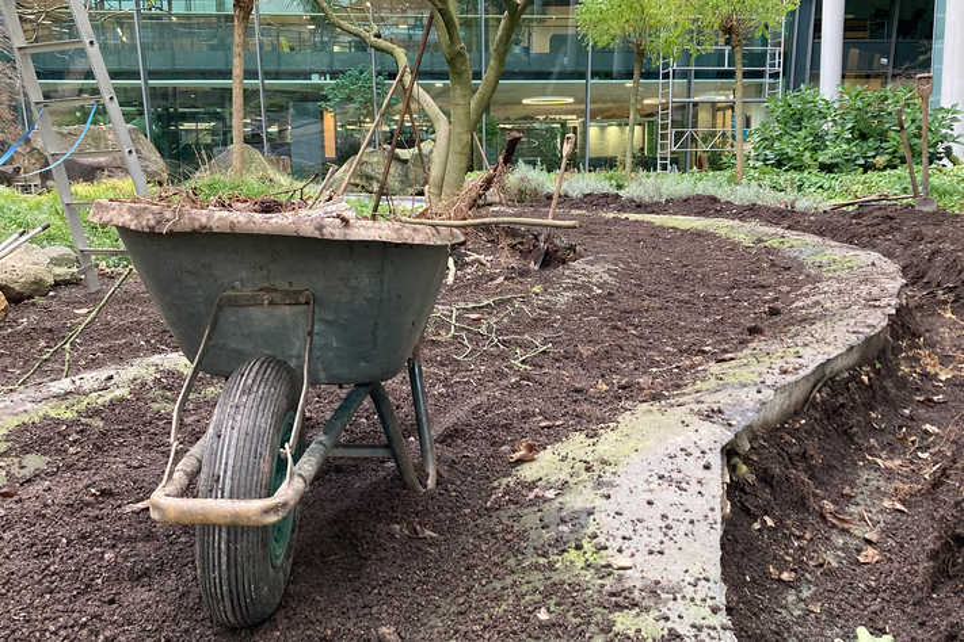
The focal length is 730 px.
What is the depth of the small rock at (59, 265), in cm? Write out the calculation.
Endpoints: (56, 245), (70, 284)
Real size ≈ 31.1 cm
Size in pixels = sqrt((70 - 56)^2 + (284 - 245)^2) = 41 px
Depth = focal length * real size / size in pixels = 730 * 31.1 / 41 = 553.7 cm
